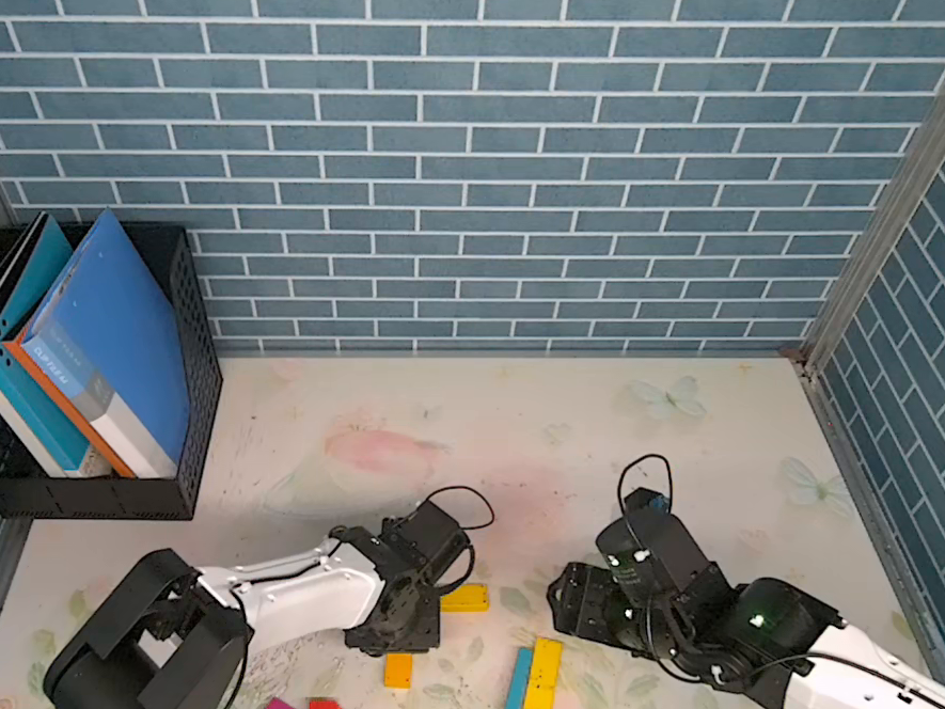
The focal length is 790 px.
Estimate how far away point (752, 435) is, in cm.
116.0
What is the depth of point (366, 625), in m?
0.681
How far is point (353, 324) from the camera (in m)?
1.231
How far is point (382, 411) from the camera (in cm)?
116.8
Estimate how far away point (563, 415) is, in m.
1.174
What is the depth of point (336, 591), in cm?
61.6
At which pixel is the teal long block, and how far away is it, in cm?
(520, 676), 88.2 cm
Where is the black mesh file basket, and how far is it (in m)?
(14, 476), 1.053 m
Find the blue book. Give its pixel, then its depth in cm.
(112, 321), 97.9 cm
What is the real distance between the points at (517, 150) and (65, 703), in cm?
80.7
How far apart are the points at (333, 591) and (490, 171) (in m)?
0.636
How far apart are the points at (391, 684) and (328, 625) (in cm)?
30.6
